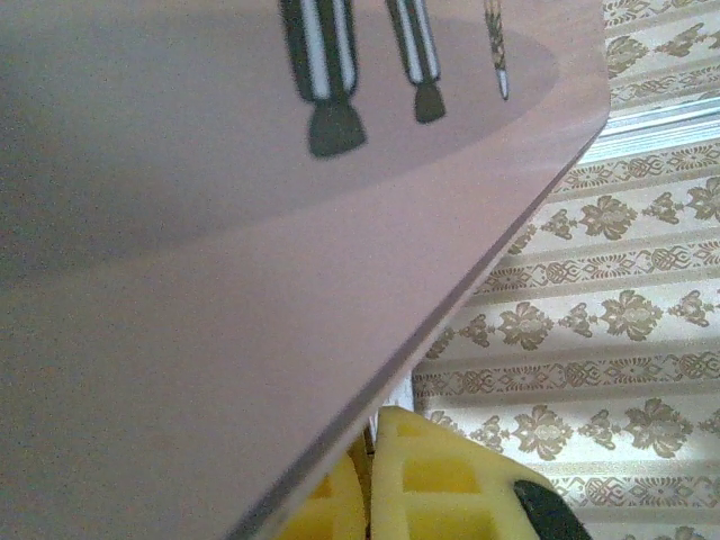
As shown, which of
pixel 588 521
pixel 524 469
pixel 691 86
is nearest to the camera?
pixel 524 469

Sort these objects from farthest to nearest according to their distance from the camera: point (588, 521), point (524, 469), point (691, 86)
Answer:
1. point (691, 86)
2. point (588, 521)
3. point (524, 469)

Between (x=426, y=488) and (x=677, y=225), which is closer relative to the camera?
(x=426, y=488)

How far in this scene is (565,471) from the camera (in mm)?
543

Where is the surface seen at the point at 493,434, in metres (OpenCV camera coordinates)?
(0.173, 0.219, 0.582)

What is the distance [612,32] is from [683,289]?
13.03 inches

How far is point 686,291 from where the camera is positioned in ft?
1.838

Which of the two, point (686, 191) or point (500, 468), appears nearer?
point (500, 468)

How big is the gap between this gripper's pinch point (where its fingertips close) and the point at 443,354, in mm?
559

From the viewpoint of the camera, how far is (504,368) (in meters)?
0.602

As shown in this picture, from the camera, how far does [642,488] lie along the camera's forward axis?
51.4cm

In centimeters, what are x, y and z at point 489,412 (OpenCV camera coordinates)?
(17.1, 19.2, 59.1)

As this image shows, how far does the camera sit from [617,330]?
572 millimetres

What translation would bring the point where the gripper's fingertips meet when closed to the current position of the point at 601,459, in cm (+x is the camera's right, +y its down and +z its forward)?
(29.1, 19.9, 44.2)

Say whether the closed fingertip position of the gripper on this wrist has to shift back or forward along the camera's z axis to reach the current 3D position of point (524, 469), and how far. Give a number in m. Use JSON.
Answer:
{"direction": "back", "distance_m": 0.028}

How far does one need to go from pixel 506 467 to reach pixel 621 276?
2.025 feet

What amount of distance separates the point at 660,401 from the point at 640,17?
1.447 ft

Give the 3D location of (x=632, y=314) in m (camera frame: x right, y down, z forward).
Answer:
(0.354, 0.058, 0.572)

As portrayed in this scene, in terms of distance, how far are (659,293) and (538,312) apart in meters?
0.153

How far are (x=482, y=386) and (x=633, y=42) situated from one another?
455 mm

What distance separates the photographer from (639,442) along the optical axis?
1.733 feet

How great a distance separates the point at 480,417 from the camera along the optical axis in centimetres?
59.3

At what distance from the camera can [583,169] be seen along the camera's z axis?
2.130 ft

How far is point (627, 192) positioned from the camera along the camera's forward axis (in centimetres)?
62.0

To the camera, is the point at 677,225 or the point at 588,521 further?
the point at 677,225

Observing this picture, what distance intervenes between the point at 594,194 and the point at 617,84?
149 millimetres

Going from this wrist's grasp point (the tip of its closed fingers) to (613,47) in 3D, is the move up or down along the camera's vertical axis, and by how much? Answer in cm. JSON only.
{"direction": "up", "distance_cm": 28.9}
